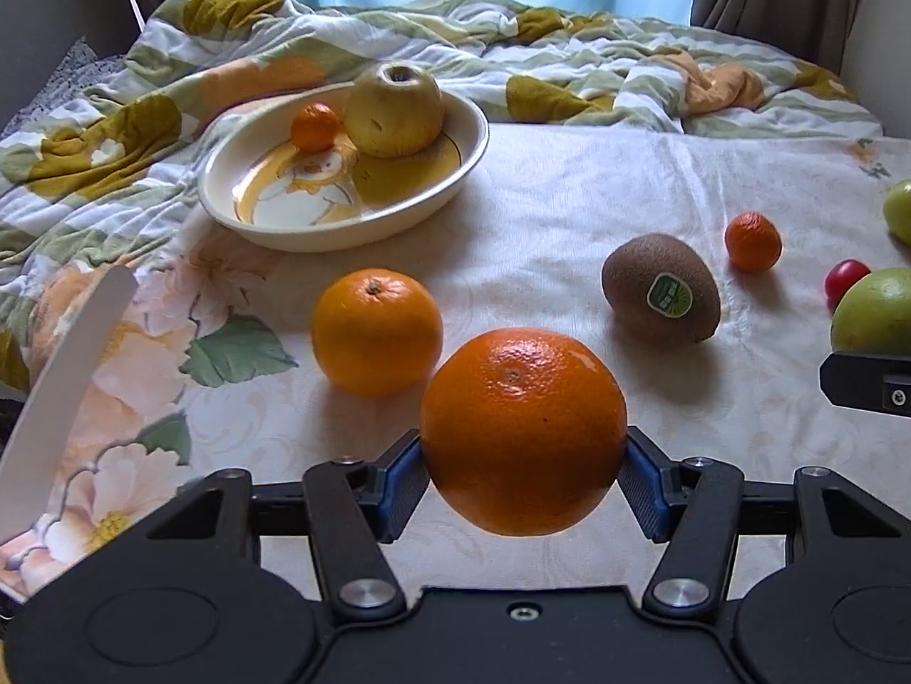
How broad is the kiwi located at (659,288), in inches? 2.0 in
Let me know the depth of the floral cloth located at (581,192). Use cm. 34.3 cm
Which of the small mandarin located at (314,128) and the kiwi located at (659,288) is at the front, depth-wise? The kiwi
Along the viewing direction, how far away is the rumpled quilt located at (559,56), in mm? 979 mm
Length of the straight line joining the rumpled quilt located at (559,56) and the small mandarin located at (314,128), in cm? 77.7 cm
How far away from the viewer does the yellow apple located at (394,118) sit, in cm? 32.1 cm
